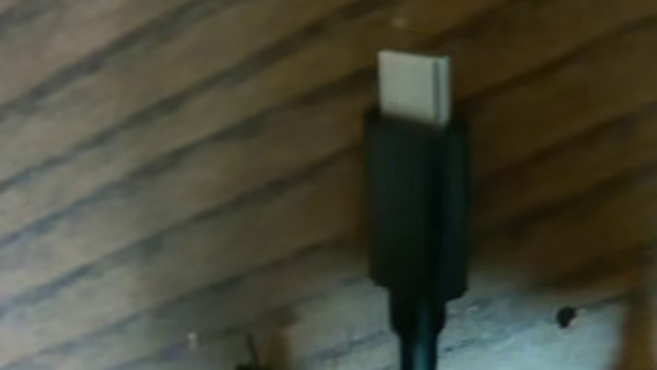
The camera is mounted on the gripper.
- how far the point at (35, 163) from the point at (186, 188)
Answer in centimeters.
- 1.9cm
- Need depth of the point at (598, 102) from the camera. Answer in centimeters.
- 8.0cm
- What depth would a depth sensor at the camera report for the point at (301, 322) (centimeters)?
- 10.0cm
- Which is farther out, the point at (632, 61) or the point at (35, 163)?
- The point at (35, 163)
- What's the length of the vector from the point at (283, 98) to the point at (327, 243) (centimeters)?
- 1.9cm
- The point at (283, 98) — depth (centimeters)?
- 8.8cm
- What's the camera depth reading for the point at (186, 188) (centimeters)?
- 9.6cm
- Let me check the distance from the point at (598, 102) to the point at (301, 322). Answer in centimeters.
- 4.7cm
